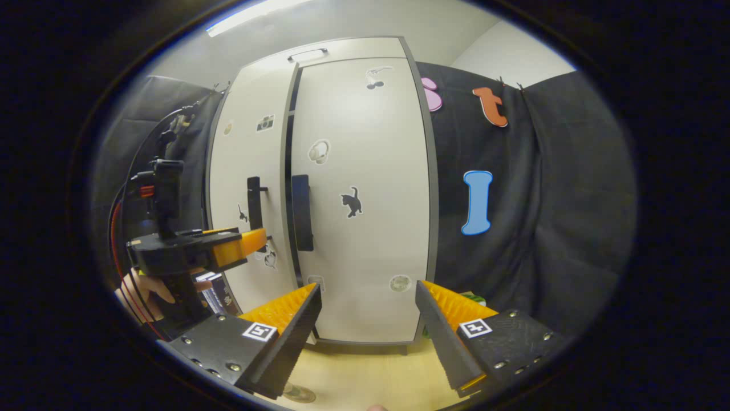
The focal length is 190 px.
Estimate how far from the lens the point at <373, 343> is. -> 13.5 inches
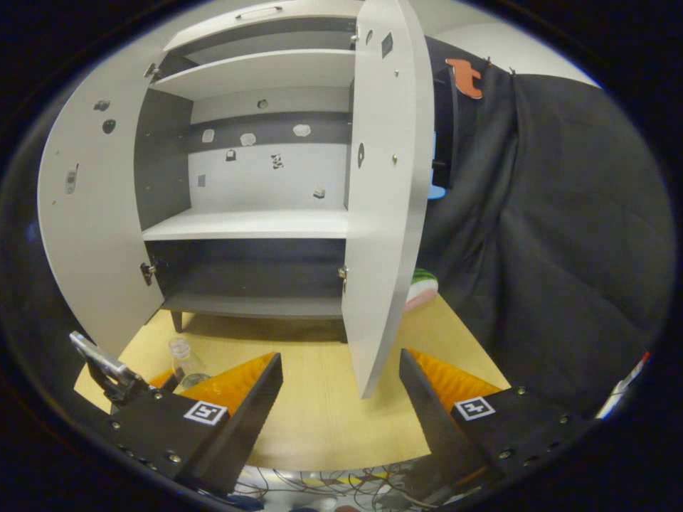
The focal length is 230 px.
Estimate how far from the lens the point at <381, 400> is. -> 15.6 inches
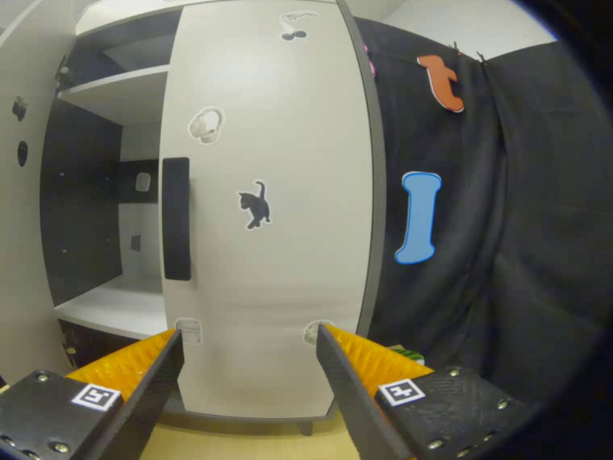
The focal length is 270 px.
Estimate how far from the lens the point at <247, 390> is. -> 11.8 inches
